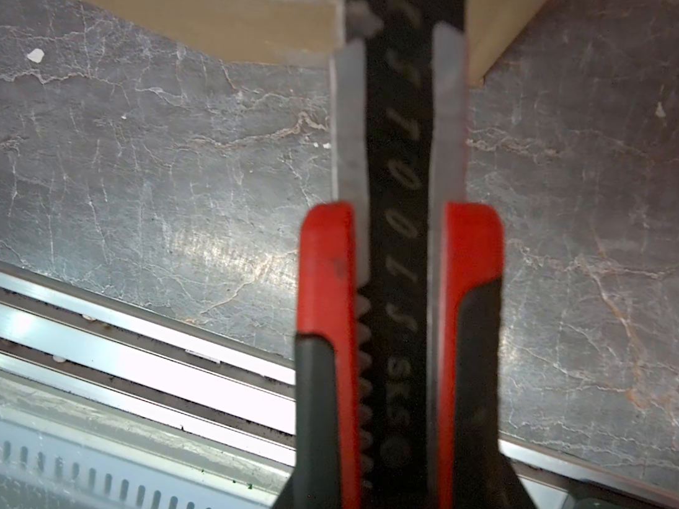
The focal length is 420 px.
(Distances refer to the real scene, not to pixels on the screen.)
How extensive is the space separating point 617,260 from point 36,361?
1.139 feet

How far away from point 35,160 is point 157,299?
95mm

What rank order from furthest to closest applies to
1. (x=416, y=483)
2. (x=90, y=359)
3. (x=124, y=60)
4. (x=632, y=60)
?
(x=90, y=359) → (x=124, y=60) → (x=632, y=60) → (x=416, y=483)

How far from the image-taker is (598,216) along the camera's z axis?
8.05 inches

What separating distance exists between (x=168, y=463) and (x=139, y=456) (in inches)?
0.72

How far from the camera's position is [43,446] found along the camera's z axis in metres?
0.294

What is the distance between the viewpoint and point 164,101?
0.234 meters

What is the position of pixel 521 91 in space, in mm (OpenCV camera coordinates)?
(93, -77, 199)

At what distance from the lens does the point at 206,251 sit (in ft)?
0.815

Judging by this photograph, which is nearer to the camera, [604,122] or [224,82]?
[604,122]

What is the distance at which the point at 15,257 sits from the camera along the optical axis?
0.270 meters

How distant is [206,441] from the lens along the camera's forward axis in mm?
274

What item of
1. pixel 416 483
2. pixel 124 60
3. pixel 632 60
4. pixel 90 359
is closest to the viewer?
pixel 416 483

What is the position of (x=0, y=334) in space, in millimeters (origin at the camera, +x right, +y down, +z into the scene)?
(-200, 44, 284)

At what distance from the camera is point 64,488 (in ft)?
0.979

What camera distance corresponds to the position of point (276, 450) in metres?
0.267

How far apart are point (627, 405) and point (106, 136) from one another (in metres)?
0.323

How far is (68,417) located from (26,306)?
68 millimetres

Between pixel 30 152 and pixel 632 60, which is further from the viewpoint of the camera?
pixel 30 152

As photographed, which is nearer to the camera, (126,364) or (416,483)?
(416,483)

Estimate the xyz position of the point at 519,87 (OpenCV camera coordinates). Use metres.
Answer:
(0.092, -0.079, 0.199)

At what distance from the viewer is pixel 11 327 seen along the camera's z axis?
11.08 inches

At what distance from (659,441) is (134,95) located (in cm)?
34.5
